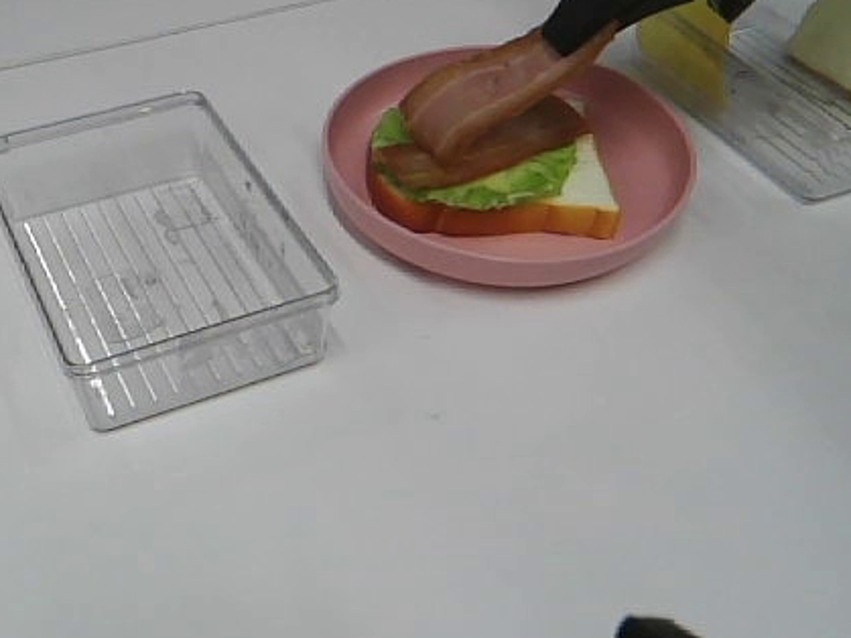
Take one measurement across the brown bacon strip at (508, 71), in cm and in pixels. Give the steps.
Physical size ≈ 3.6 cm
Opposite edges: (492, 49), (531, 104)
Size in pixels = √((531 - 492)² + (104 - 49)²) = 67 px
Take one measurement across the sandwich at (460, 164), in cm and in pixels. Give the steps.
Physical size ≈ 13.1 cm
Opposite edges: (368, 162), (602, 168)
Size in pixels = √((602 - 368)² + (168 - 162)²) = 234 px
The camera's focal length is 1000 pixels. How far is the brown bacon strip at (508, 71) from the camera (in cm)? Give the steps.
Depth = focal length · physical size / size in pixels = 1000 · 3.6 / 67 = 53.7 cm
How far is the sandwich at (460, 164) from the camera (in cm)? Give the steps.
Depth = focal length · physical size / size in pixels = 1000 · 13.1 / 234 = 56.0 cm
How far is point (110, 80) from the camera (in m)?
0.674
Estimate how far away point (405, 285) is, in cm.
54.0
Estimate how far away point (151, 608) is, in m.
0.409
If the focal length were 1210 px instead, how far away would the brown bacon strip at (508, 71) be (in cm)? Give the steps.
Depth = focal length · physical size / size in pixels = 1210 · 3.6 / 67 = 65.0 cm
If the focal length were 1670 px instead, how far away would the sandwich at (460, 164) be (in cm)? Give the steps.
Depth = focal length · physical size / size in pixels = 1670 · 13.1 / 234 = 93.5 cm
